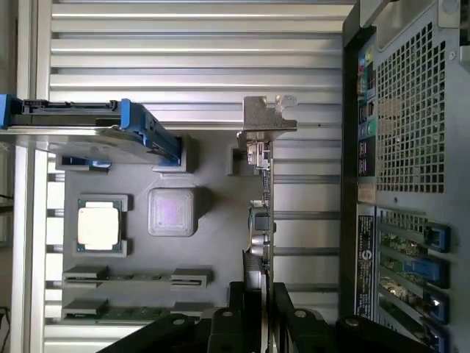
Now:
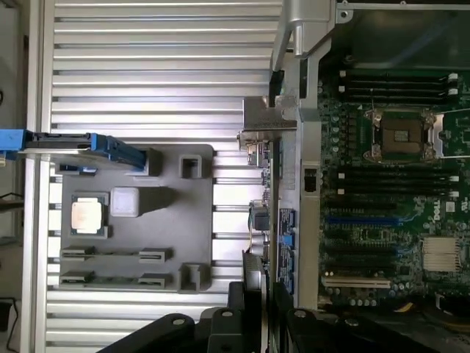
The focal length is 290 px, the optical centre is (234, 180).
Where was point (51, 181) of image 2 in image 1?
[49, 179]
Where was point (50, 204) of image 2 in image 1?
[48, 210]
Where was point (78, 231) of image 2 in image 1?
[87, 247]
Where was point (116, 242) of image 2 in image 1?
[138, 261]
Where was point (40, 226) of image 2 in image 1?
[35, 239]
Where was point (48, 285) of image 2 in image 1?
[45, 318]
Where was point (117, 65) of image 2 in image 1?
[137, 26]
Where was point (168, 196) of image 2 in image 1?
[208, 200]
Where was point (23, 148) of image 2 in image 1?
[7, 125]
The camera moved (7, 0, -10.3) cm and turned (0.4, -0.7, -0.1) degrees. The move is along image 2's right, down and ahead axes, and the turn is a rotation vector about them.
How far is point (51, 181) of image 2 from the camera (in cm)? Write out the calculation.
Same point in image 1: (49, 179)
Lens distortion: small
Corrected for the turn = (49, 179) rotated by (-0.4, 0.7, 0.1) degrees = (54, 181)
Parallax in x = 54 - 51 = 3 px, too small to triangulate
Estimated depth: about 43.0 cm
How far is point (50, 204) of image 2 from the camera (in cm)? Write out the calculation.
Same point in image 1: (48, 210)
Lens distortion: small
Corrected for the turn = (48, 210) rotated by (-0.4, 0.7, 0.1) degrees = (53, 211)
Parallax in y = 211 - 204 = 7 px, too small to triangulate
Estimated depth: about 42.7 cm
